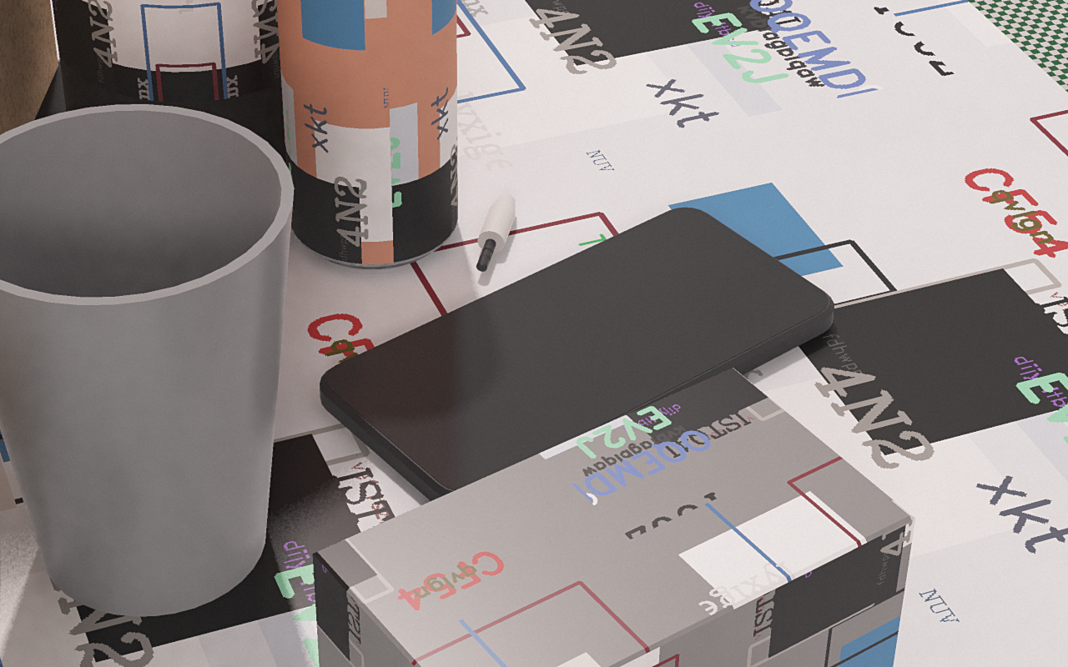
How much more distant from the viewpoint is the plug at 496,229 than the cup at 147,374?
approximately 18.5 cm
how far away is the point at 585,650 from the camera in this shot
approximately 49.6 cm
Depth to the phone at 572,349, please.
approximately 68.5 cm
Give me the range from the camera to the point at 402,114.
approximately 69.3 cm
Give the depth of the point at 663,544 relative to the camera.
approximately 52.3 cm
